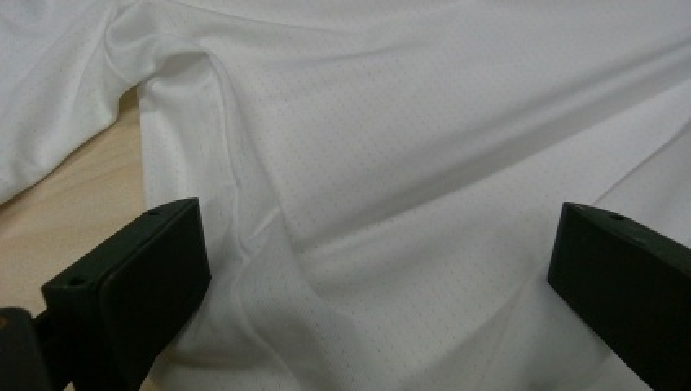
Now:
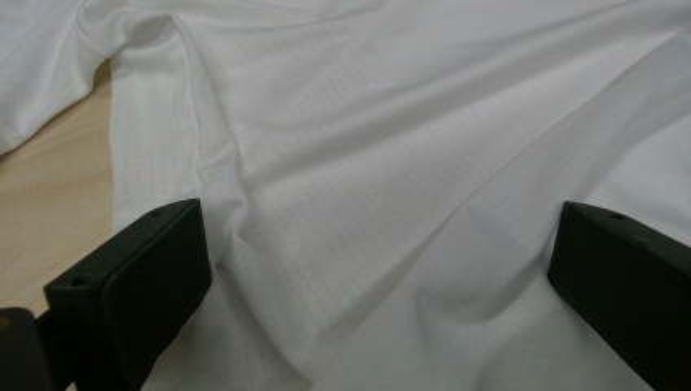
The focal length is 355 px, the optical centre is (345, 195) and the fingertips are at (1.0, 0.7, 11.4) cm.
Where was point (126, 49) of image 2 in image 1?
[155, 78]
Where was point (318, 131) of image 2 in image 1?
[380, 184]
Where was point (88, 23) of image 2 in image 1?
[115, 45]
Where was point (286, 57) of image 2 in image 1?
[335, 94]
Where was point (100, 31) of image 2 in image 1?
[128, 58]
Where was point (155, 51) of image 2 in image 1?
[187, 85]
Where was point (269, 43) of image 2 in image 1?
[317, 78]
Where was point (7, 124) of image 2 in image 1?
[26, 157]
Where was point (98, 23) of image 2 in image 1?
[126, 46]
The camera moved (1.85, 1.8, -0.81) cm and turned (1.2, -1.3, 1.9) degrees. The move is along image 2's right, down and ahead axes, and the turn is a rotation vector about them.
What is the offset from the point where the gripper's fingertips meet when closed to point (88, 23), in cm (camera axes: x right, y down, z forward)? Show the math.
Match in image 1: (115, 45)
Lens distortion: small
Corrected for the turn = (115, 45) rotated by (-1.2, 1.3, -1.9) degrees = (124, 63)
Shift in y = 63 − 23 = 40 px
Pixels from centre = 63 − 195 = -132 px
Depth = (focal length × move down − pixels from centre × move ahead) ÷ shift = (355 × 1.8 − (-132) × (-0.81)) ÷ 40 = (639 − 106.92) ÷ 40 = 532.08 ÷ 40 = 13.3 cm
Right of the camera = (x − centre x) × depth ÷ focal length = (88 − 345) × 13.3 ÷ 355 = -9.6 cm
Down from the camera = (y − centre y) × depth ÷ focal length = (23 − 195) × 13.3 ÷ 355 = -6.4 cm
Offset = (right, down, depth) − fingertips = (-9.6, -6.4, 13.3) − (1.0, 0.7, 11.4) = (-10.6, -7.1, 1.9) cm
Between the fingers? no
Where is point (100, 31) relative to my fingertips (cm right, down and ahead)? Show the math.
Match in image 1: (128, 58)
Lens distortion: small
Corrected for the turn = (128, 58) rotated by (-1.2, 1.3, -1.9) degrees = (136, 75)
Shift in y = 75 − 31 = 44 px
Pixels from centre = 75 − 195 = -120 px
Depth = (focal length × move down − pixels from centre × move ahead) ÷ shift = (355 × 1.8 − (-120) × (-0.81)) ÷ 44 = (639 − 97.2) ÷ 44 = 541.8 ÷ 44 = 12.3 cm
Right of the camera ≈ -8.6 cm
Down from the camera ≈ -5.8 cm
Offset = (right, down, depth) − fingertips = (-8.6, -5.8, 12.3) − (1.0, 0.7, 11.4) = (-9.6, -6.5, 0.9) cm
Between the fingers? no
